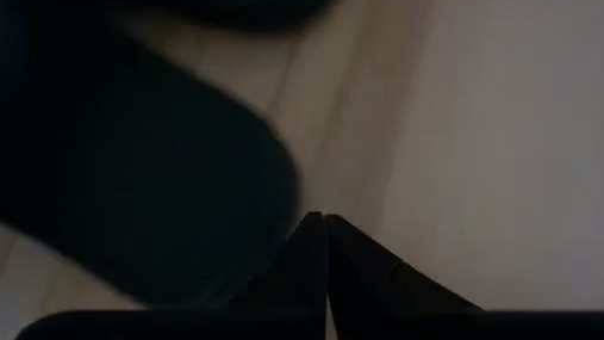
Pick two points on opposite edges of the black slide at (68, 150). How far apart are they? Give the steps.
Actual size ≈ 8.7 cm
Endpoints: (27, 233), (126, 37)
Apparent size = sqrt((126 - 27)^2 + (233 - 37)^2) = 220 px
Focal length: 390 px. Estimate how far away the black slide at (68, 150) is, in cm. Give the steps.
Depth = focal length * actual size / apparent size = 390 * 8.7 / 220 = 15.4 cm
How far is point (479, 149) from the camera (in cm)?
13.3
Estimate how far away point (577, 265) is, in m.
0.12
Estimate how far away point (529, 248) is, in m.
0.12
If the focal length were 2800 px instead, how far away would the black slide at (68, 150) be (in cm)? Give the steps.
Depth = focal length * actual size / apparent size = 2800 * 8.7 / 220 = 110.7 cm
